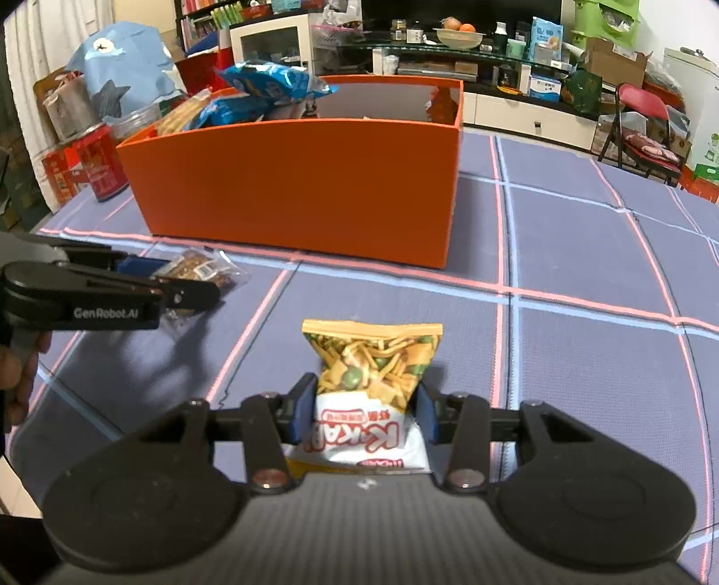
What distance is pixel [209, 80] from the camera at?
55.3 inches

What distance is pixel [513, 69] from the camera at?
45.0 inches

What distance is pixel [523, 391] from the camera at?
6.5 inches

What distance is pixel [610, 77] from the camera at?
38.6 inches

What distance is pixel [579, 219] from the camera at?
10.9 inches

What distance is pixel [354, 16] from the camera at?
50.5 inches

